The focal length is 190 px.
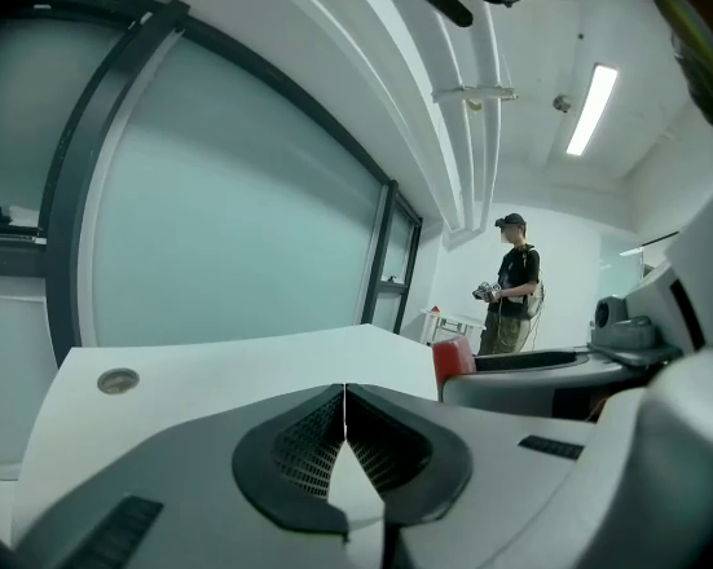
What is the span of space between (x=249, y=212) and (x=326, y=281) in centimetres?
62.7

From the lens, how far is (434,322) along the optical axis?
235.4 cm

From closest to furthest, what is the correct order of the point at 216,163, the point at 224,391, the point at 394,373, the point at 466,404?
the point at 466,404 < the point at 224,391 < the point at 394,373 < the point at 216,163

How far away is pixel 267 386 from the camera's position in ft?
0.93

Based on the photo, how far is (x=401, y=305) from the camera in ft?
7.88

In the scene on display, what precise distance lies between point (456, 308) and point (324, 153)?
292.7cm

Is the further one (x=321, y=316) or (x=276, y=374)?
(x=321, y=316)

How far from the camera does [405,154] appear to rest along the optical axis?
3.673 feet

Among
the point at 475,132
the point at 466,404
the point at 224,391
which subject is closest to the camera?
the point at 466,404

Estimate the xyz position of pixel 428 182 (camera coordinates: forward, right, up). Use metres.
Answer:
(1.452, 0.589, 0.824)

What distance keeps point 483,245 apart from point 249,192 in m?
3.23

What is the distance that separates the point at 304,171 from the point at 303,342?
844 millimetres

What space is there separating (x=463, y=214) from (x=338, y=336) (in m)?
2.58

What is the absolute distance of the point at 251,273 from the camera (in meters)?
0.78

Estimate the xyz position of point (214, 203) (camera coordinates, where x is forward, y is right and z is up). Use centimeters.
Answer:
(58.9, -51.5, 30.3)

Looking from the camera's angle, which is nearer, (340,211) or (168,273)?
(168,273)

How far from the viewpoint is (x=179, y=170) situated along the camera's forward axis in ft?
1.49

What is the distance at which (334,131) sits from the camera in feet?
3.10

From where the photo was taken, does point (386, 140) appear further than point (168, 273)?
Yes

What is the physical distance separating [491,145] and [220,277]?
1.74 m

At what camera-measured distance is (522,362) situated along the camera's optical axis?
127mm

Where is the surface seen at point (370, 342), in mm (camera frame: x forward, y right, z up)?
(621, 47, -188)

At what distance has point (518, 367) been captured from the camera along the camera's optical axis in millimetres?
128
